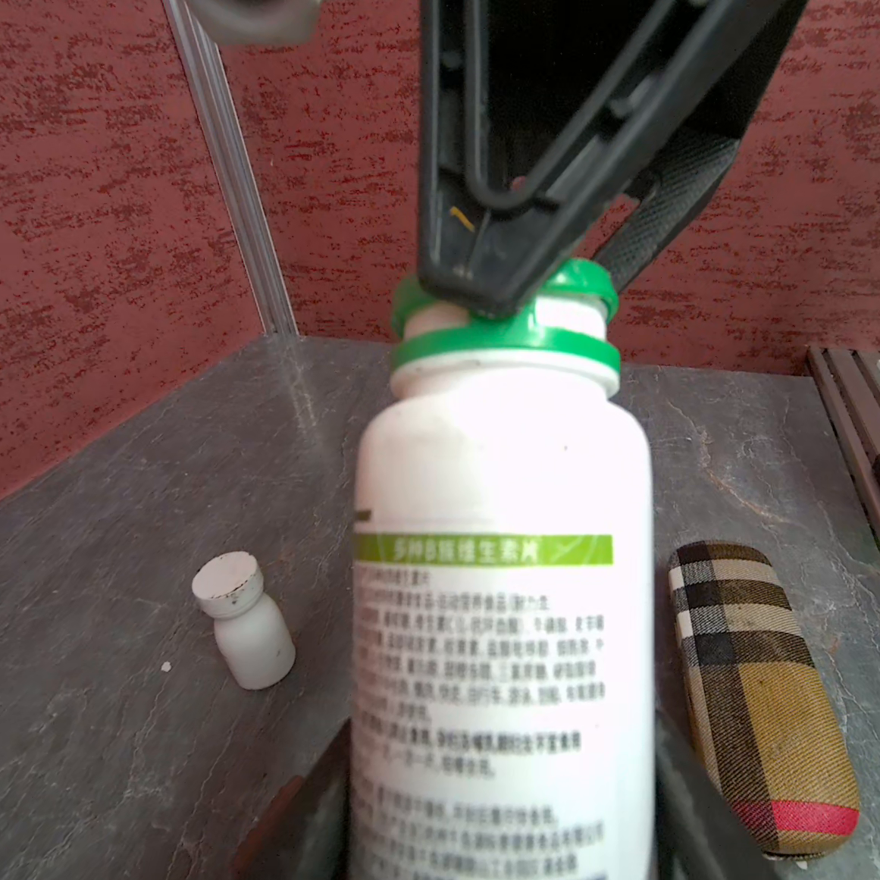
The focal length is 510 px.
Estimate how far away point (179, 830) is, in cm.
24.1
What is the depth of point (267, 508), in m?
0.43
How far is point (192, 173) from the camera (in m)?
0.63
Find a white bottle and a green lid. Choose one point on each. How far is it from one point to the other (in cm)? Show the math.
White bottle: at (504, 490), depth ≈ 7.0 cm
Green lid: at (580, 279), depth ≈ 8.0 cm
Difference in the image plane ≈ 3.2 cm
Depth difference = 8.0 - 7.0 = 1.0 cm
Straight-line distance = sqrt(difference in the image plane^2 + depth difference^2) = sqrt(3.2^2 + 1.0^2) = 3.4 cm
